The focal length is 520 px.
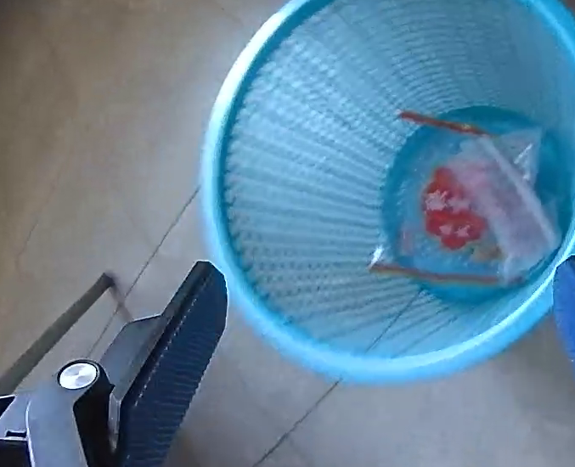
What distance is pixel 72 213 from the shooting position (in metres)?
0.817

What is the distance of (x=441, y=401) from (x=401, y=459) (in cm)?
7.4

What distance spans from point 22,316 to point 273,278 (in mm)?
746

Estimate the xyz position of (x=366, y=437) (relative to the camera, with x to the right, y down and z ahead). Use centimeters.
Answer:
(6.8, 20.3, 48.4)

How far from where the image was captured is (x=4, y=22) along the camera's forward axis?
3.948ft

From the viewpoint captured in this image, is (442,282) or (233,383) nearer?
(442,282)

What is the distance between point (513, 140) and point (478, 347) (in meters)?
0.220

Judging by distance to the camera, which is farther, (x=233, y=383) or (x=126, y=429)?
(x=233, y=383)

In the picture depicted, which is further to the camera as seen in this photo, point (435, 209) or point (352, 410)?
point (352, 410)

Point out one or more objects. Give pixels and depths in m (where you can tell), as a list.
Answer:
- blue mesh wastebasket [294,191]
- tiled floor [39,121]: 0.945 m
- red printed label [446,210]: 0.420 m
- clear wrapper [514,191]

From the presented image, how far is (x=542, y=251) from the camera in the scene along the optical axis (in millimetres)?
371

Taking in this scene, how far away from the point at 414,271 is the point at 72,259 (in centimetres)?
59.5

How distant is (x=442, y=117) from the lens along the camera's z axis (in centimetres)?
41.3

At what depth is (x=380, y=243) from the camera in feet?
1.393

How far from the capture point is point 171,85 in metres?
0.720

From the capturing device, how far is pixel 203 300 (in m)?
0.111

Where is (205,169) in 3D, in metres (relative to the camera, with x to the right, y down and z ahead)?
(-0.054, -0.040, 0.338)

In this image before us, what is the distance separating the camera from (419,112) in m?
0.411
